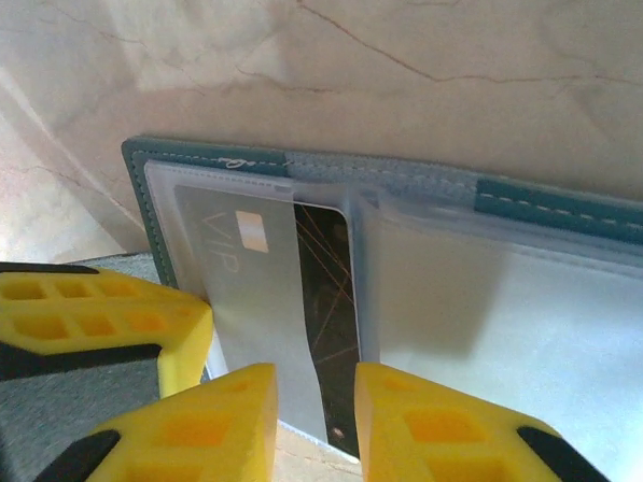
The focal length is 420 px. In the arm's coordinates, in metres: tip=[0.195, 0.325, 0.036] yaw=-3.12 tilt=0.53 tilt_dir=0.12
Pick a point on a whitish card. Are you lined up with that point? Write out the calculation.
Whitish card: pixel (243, 288)
Spot straight below the gripper: (350, 335)
Offset right in the image ≈ -0.034 m
Offset up in the image ≈ 0.002 m
Image right, in the arm's axes = (cos(yaw), sin(yaw)) = (cos(-3.12), sin(-3.12)) = (-1.000, -0.022)
Image up, in the arm's axes = (-sin(yaw), cos(yaw)) = (0.022, -1.000)
Move = offset right × image right + offset up × image up = -0.034 × (-1.000, -0.022) + 0.002 × (0.022, -1.000) = (0.034, -0.001) m
New position = tip + move = (0.195, 0.325) + (0.034, -0.001) = (0.229, 0.324) m
Distance to move = √(0.034² + (-0.001)²) = 0.034 m
Lined up (within 0.02 m)? 0.034 ≥ 0.02, so no
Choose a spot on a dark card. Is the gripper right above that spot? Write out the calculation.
Dark card: pixel (330, 299)
Spot straight below the gripper: (350, 335)
Offset right in the image ≈ -0.006 m
Offset up in the image ≈ 0.010 m
Image right, in the arm's axes = (cos(yaw), sin(yaw)) = (cos(-3.12), sin(-3.12)) = (-1.000, -0.022)
Image up, in the arm's axes = (-sin(yaw), cos(yaw)) = (0.022, -1.000)
Move = offset right × image right + offset up × image up = -0.006 × (-1.000, -0.022) + 0.010 × (0.022, -1.000) = (0.006, -0.010) m
New position = tip + move = (0.195, 0.325) + (0.006, -0.010) = (0.201, 0.315) m
Distance to move = √(0.006² + (-0.010)²) = 0.012 m
Lined up (within 0.02 m)? 0.012 < 0.02, so yes
